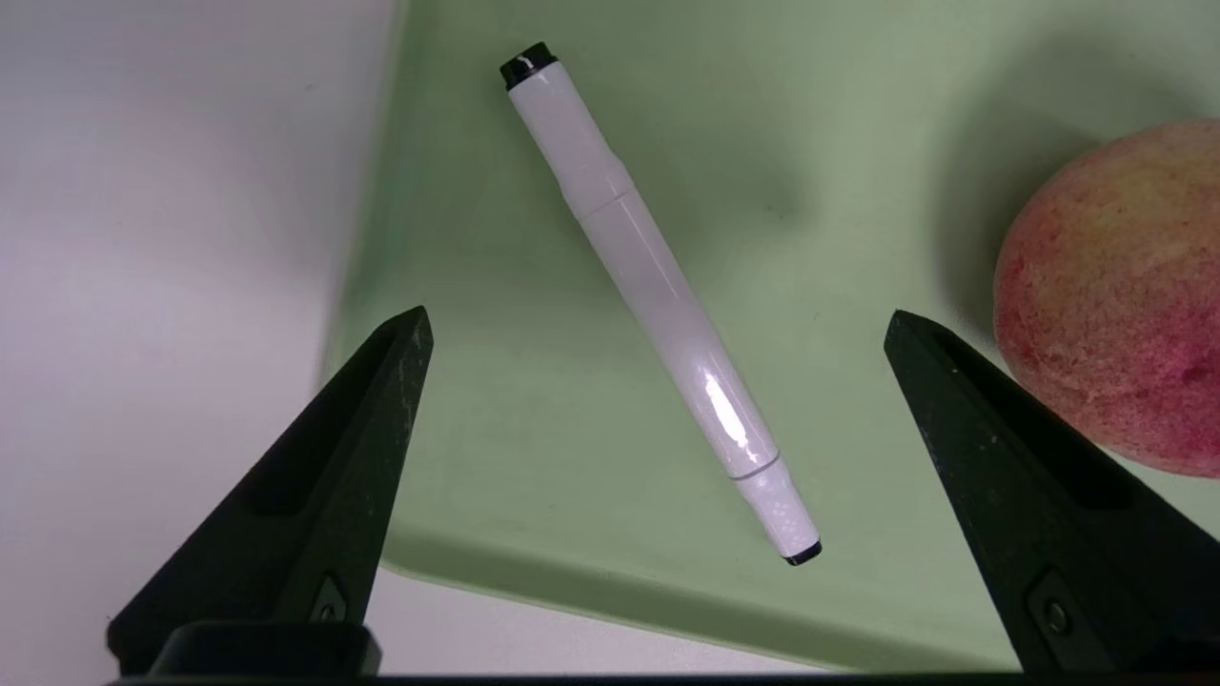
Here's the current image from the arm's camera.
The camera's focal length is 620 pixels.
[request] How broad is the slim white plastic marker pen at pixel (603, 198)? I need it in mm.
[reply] 14 mm
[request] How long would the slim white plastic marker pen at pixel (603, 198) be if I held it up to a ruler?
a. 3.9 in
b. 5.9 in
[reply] b. 5.9 in
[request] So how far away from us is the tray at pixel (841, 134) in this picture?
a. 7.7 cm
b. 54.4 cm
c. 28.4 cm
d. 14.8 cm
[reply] d. 14.8 cm
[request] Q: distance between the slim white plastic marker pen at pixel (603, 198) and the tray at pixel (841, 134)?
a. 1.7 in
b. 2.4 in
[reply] b. 2.4 in
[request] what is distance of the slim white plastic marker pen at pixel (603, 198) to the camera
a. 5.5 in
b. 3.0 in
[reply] a. 5.5 in
